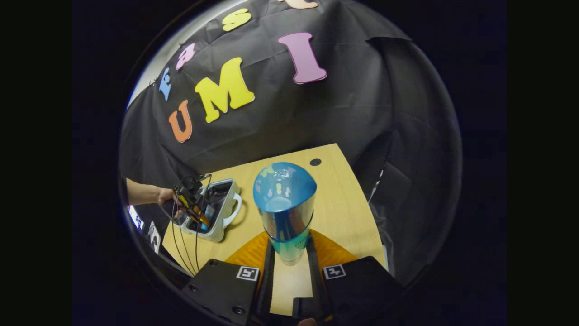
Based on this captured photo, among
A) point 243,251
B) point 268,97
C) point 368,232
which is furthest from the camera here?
point 268,97

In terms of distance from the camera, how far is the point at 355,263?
0.068 metres

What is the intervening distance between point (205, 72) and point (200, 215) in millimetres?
801

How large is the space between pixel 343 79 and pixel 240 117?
0.553 metres

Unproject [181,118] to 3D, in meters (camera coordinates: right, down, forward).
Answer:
(-0.727, -0.354, 0.694)

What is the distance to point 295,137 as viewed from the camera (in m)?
0.720

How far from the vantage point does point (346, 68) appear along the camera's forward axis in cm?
48.5

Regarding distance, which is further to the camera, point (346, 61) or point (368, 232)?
point (346, 61)

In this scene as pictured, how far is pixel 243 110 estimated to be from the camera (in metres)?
0.649

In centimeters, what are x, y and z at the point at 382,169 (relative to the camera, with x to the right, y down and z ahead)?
(59.4, 2.6, 80.6)

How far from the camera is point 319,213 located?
41.1 centimetres

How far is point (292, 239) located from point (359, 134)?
72.8 centimetres

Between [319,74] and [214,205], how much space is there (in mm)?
790

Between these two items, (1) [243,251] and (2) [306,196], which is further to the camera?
(1) [243,251]

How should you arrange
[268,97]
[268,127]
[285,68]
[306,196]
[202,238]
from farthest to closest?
1. [268,127]
2. [268,97]
3. [285,68]
4. [202,238]
5. [306,196]

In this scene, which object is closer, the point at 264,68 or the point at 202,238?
the point at 202,238

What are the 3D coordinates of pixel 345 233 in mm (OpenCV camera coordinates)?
(143, 204, 321)

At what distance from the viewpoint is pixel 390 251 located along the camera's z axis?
25.33 inches

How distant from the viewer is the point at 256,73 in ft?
1.719

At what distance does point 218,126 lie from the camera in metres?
0.709

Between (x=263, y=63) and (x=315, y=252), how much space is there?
740 mm

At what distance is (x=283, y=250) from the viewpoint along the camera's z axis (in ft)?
0.338

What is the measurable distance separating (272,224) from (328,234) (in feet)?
1.083
